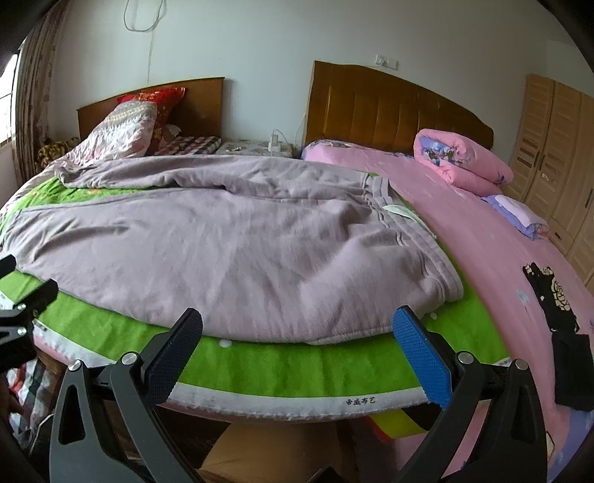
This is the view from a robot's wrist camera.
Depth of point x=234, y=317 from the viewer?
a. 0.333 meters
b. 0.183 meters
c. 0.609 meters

b

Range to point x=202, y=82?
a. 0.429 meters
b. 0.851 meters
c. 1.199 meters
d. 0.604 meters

c

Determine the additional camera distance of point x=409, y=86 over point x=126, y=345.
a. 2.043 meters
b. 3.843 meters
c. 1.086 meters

c

